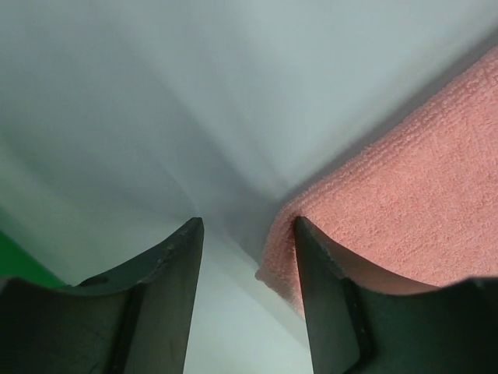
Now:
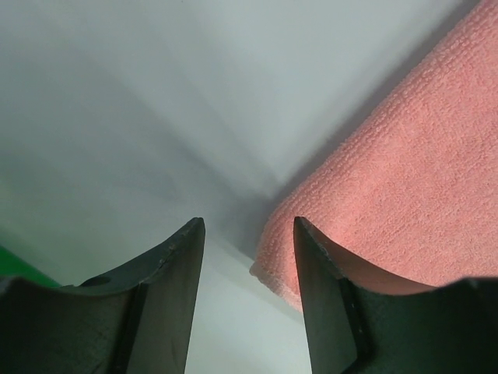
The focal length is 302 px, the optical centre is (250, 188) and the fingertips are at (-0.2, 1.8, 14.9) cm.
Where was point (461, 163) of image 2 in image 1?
[491, 186]
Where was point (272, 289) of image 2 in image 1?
[281, 293]
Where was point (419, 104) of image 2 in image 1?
[458, 117]
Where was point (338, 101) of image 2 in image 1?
[370, 103]
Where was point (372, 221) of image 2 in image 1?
[388, 236]
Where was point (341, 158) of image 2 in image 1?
[364, 163]
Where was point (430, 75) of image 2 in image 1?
[475, 87]
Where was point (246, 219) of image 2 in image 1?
[253, 217]
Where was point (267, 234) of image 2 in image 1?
[274, 235]
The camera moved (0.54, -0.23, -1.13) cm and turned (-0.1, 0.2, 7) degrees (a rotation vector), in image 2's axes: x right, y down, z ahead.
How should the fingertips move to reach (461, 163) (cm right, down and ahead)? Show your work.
Same point in image 1: (491, 186)
Lens distortion: small
Without the rotation = (491, 186) rotated by (0.1, -0.2, -7) degrees = (487, 156)
Disparity in x = 487 - 461 = 26 px
Pixels from centre = 487 - 250 = 237 px
Depth = (focal length · move right - pixels from centre · move ahead) / disparity = (302 · 0.54 - 237 · (-1.13)) / 26 = (163.08 - (-267.81)) / 26 = 430.89 / 26 = 16.6 cm
Right of the camera ≈ 11.8 cm
Down from the camera ≈ -1.4 cm
Offset = (right, down, depth) - fingertips = (11.8, -1.4, 16.6) - (-0.2, 1.8, 14.9) = (12.0, -3.2, 1.7) cm
Between the fingers? no
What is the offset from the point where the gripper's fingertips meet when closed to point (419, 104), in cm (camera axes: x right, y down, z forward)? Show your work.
Same point in image 1: (458, 117)
Lens distortion: small
Without the rotation = (458, 117) rotated by (0.1, -0.2, -7) degrees = (446, 92)
Disparity in x = 446 - 419 = 27 px
Pixels from centre = 446 - 250 = 196 px
Depth = (focal length · move right - pixels from centre · move ahead) / disparity = (302 · 0.54 - 196 · (-1.13)) / 27 = (163.08 - (-221.48)) / 27 = 384.56 / 27 = 14.2 cm
Right of the camera ≈ 8.1 cm
Down from the camera ≈ -4.0 cm
Offset = (right, down, depth) - fingertips = (8.1, -4.0, 14.2) - (-0.2, 1.8, 14.9) = (8.3, -5.8, -0.7) cm
Between the fingers? no
